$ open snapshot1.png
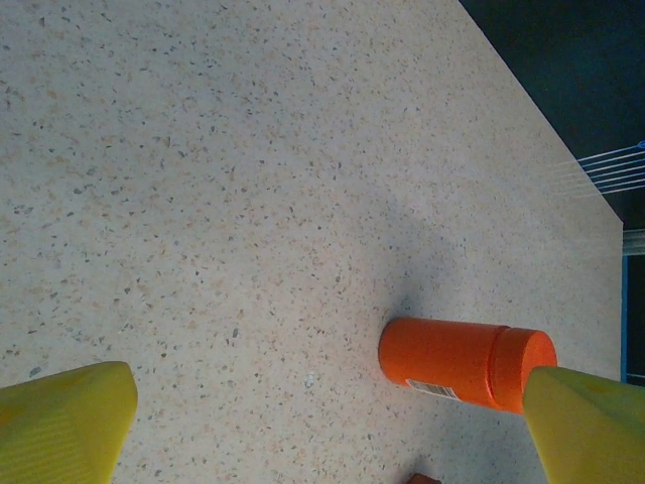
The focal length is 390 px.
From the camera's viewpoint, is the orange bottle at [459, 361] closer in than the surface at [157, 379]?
No.

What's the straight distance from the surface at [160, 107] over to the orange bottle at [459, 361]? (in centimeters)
About 23.1cm.

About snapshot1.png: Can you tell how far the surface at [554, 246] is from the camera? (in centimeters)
About 53.0cm.

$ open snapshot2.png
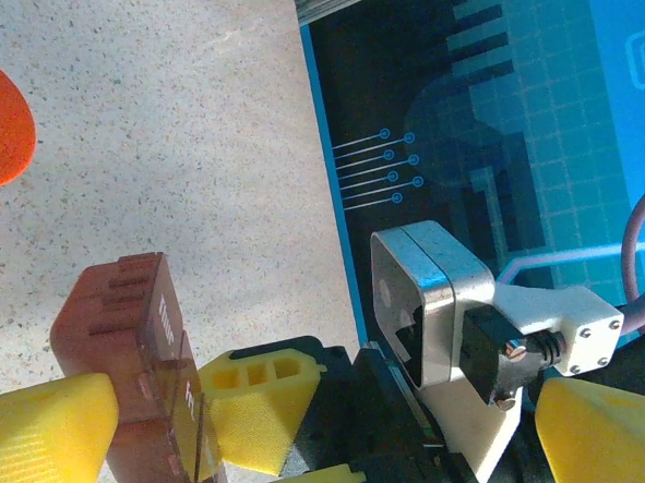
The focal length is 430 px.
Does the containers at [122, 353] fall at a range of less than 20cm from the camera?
Yes.

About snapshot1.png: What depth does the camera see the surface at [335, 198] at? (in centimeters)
About 28.6cm.

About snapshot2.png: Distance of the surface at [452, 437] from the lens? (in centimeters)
About 14.7cm.

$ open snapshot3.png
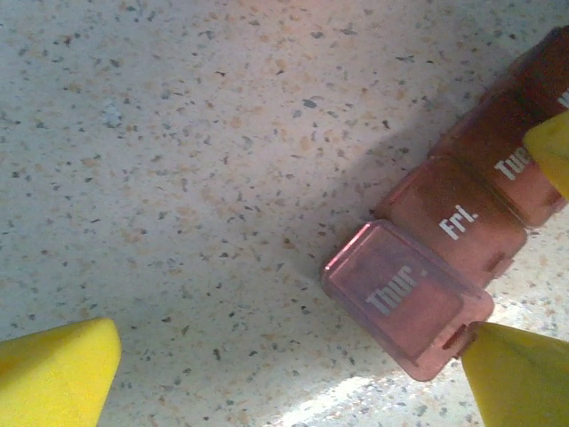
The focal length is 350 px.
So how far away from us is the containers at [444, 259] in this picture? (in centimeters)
About 10.5cm.

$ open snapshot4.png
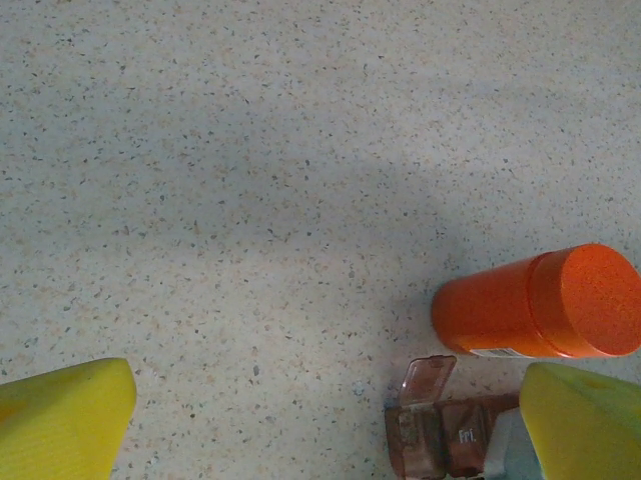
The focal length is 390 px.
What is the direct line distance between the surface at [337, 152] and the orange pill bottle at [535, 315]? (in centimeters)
About 16.8cm.

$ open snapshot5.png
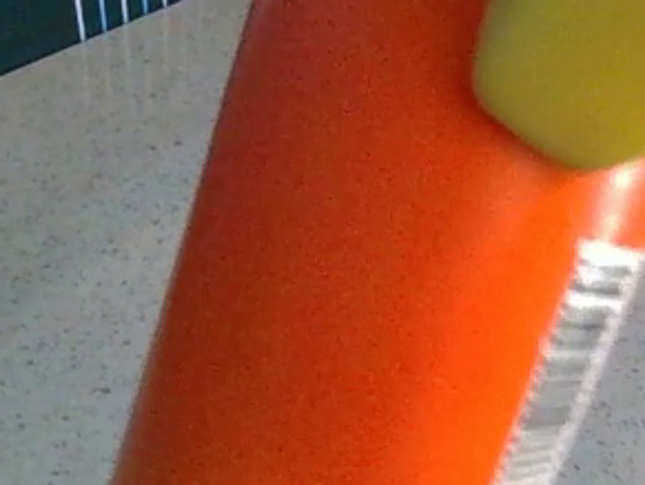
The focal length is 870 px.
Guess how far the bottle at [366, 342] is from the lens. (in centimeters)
About 8.1cm.

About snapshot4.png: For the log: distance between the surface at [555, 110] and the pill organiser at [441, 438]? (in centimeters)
About 30.5cm.

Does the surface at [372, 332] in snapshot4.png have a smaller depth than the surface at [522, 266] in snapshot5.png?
No.

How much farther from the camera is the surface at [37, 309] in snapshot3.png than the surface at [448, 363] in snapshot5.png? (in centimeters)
4.2cm.

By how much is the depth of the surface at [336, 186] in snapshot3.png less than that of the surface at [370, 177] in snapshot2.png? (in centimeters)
60.0cm.

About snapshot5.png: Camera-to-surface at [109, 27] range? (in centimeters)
About 59.8cm.

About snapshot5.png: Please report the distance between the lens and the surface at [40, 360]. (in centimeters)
About 37.3cm.

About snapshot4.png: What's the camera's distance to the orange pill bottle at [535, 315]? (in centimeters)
About 17.9cm.

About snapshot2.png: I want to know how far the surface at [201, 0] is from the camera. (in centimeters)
About 45.9cm.

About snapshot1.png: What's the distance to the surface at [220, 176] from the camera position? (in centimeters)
About 23.2cm.

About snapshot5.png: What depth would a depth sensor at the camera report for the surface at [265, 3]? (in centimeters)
About 8.9cm.

